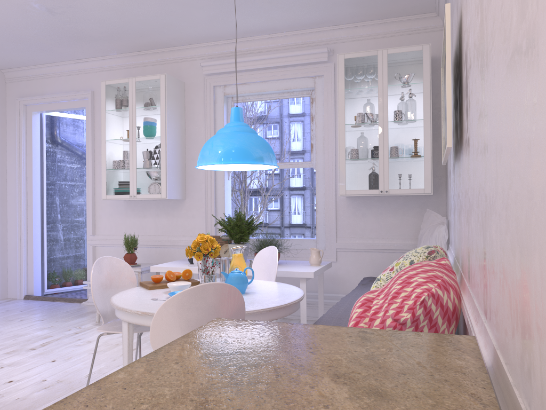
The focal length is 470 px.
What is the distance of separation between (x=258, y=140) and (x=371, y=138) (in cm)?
156

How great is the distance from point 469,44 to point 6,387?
129 inches

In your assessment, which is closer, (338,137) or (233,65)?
(338,137)

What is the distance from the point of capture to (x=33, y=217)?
6.06 m

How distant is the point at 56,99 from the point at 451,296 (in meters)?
5.45

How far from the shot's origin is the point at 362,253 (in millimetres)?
4670

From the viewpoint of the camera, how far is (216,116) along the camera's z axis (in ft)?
17.1

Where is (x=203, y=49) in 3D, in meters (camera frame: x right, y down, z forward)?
(-0.77, -1.70, 5.20)

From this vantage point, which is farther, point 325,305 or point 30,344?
point 325,305

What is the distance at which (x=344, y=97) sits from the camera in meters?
4.33

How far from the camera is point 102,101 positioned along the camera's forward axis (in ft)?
17.0

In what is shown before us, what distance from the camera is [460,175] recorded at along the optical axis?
226 centimetres

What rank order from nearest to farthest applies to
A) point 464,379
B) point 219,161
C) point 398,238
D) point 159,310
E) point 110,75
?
point 464,379, point 159,310, point 219,161, point 398,238, point 110,75

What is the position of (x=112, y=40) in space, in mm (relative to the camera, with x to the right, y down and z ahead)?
(-1710, -1750, 5047)

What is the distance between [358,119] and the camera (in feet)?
14.1

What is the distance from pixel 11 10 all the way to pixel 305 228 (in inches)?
214

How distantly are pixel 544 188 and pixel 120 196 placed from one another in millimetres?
4919

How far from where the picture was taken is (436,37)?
14.6 ft

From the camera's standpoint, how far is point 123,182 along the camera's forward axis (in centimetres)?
508

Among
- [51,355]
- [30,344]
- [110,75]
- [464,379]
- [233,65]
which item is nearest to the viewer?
[464,379]

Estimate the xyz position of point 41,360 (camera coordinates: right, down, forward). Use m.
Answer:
(-1.75, 1.18, 3.58)

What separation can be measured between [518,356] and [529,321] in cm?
13

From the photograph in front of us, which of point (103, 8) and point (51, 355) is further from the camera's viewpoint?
point (103, 8)
